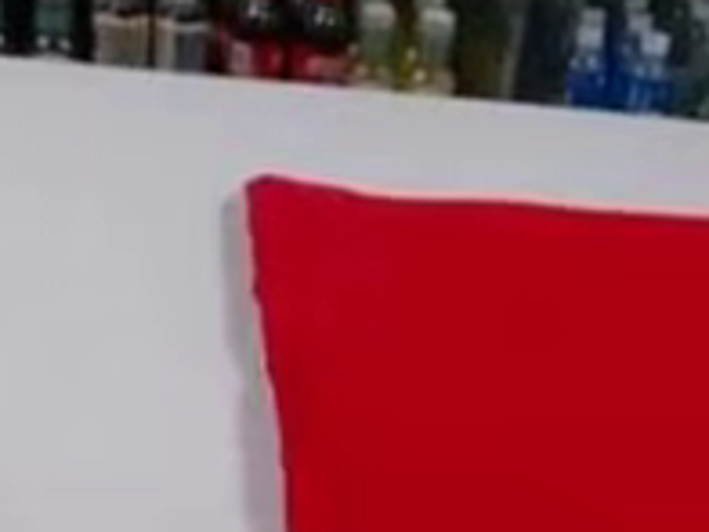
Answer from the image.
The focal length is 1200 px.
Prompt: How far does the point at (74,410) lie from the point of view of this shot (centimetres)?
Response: 36.1 cm.

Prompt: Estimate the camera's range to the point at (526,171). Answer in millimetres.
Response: Its depth is about 540 mm.

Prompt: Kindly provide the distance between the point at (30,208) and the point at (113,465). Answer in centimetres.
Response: About 14.7 cm apart.

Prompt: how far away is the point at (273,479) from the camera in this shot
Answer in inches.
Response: It's 13.5 in away.

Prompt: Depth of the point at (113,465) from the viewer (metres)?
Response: I'd estimate 0.343 m.

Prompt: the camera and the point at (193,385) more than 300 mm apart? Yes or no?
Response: Yes

